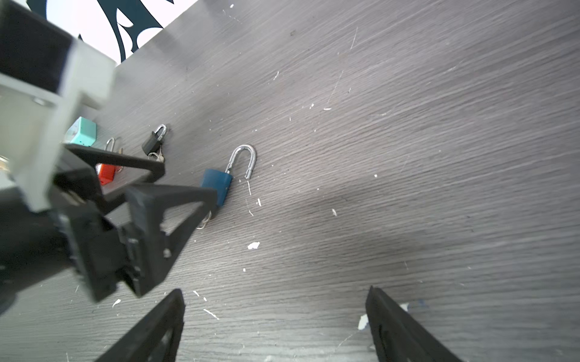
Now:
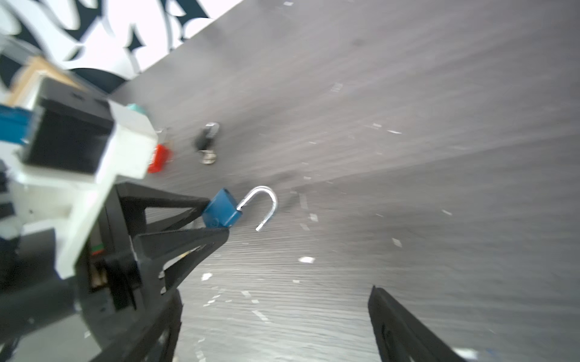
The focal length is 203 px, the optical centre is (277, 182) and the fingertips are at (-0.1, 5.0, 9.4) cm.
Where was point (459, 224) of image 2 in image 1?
[386, 185]
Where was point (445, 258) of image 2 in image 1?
[376, 218]
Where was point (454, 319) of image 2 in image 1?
[387, 276]
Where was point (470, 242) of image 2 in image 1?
[396, 199]
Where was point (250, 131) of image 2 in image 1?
[199, 128]
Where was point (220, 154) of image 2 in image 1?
[171, 155]
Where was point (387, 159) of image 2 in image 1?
[321, 134]
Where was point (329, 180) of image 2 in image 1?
[271, 163]
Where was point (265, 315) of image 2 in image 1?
[215, 312]
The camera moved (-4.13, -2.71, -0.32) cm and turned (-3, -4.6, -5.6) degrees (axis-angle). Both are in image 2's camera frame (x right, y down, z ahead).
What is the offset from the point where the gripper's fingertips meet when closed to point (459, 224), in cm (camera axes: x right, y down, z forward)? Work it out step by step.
In image 1: (386, 185)
Lens distortion: small
Corrected for the turn = (386, 185) rotated by (3, 4.6, 5.6) degrees = (408, 186)
Disparity in x = 408 - 459 = -51 px
Pixels from centre = 408 - 277 = 131 px
Depth = (focal length · move right - pixels from centre · move ahead) / disparity = (203 · (-4.13) - 131 · (-0.32)) / (-51) = (-838.39 - (-41.92)) / (-51) = -796.47 / (-51) = 15.6 cm
Right of the camera ≈ 14.0 cm
Down from the camera ≈ 3.0 cm
Offset = (right, down, depth) - fingertips = (14.0, 3.0, 15.6) - (-0.1, 5.0, 9.4) = (14.1, -2.0, 6.2) cm
Between the fingers? no
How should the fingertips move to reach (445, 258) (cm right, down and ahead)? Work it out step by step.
In image 1: (376, 218)
Lens distortion: small
Corrected for the turn = (376, 218) rotated by (3, 4.6, 5.6) degrees = (392, 219)
Disparity in x = 392 - 445 = -53 px
Pixels from centre = 392 - 277 = 115 px
Depth = (focal length · move right - pixels from centre · move ahead) / disparity = (203 · (-4.13) - 115 · (-0.32)) / (-53) = (-838.39 - (-36.8)) / (-53) = -801.59 / (-53) = 15.1 cm
Right of the camera ≈ 12.5 cm
Down from the camera ≈ 5.3 cm
Offset = (right, down, depth) - fingertips = (12.5, 5.3, 15.1) - (-0.1, 5.0, 9.4) = (12.6, 0.3, 5.7) cm
Between the fingers? no
